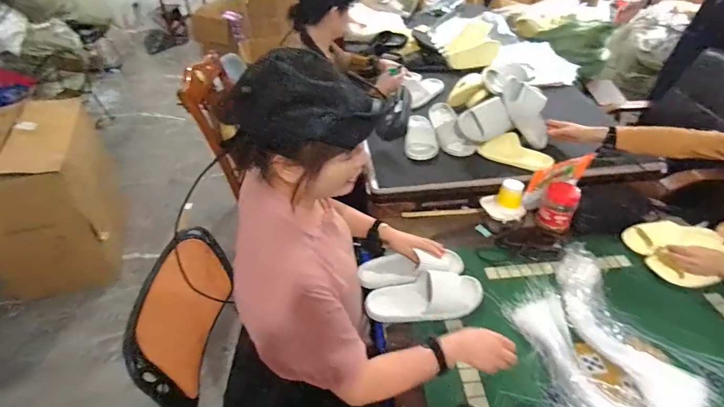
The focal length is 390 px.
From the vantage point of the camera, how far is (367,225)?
1024 millimetres

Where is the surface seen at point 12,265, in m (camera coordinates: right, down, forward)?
(-1.406, 0.248, 1.550)

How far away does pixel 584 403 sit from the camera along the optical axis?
726 millimetres

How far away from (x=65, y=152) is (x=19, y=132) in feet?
0.581

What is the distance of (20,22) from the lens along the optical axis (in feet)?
6.564

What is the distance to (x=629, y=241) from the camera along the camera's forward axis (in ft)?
3.366

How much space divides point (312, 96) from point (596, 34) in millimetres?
1899

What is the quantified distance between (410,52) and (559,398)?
4.707ft

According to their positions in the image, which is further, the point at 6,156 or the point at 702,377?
the point at 6,156

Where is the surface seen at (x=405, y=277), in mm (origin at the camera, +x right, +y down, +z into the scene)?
(110, 188, 977)

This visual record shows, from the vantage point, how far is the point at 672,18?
2.156 meters

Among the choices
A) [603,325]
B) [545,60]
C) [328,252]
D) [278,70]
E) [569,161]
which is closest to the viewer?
[278,70]

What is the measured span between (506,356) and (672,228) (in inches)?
25.00

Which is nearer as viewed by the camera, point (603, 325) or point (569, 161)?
point (603, 325)

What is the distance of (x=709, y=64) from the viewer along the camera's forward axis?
137.2 cm

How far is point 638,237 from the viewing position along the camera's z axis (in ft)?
3.348

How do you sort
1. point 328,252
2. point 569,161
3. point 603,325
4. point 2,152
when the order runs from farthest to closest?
point 2,152, point 569,161, point 603,325, point 328,252

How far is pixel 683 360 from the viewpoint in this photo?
81.1 centimetres

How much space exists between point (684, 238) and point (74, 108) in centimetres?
219.2

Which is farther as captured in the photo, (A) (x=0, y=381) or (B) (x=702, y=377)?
(A) (x=0, y=381)

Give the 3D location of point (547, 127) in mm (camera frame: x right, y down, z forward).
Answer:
(580, -239, 1206)

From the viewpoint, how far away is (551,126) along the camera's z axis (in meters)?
1.215

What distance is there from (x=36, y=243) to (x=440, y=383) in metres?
1.710
